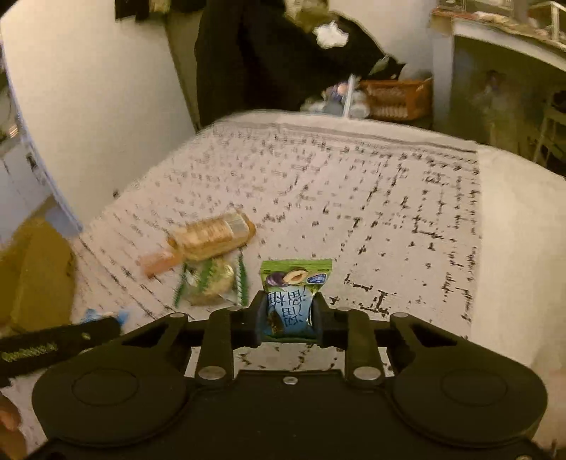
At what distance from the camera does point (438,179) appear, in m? Estimated at 0.302 meters.
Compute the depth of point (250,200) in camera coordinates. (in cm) Looks like 34.9 centimeters.
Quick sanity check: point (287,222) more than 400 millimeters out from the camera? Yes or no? No.
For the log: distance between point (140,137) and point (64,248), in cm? My estimate is 121.1 centimeters.
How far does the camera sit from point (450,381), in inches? That's 1.8 inches.
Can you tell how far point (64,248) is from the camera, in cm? Roughly 30.2 centimeters.
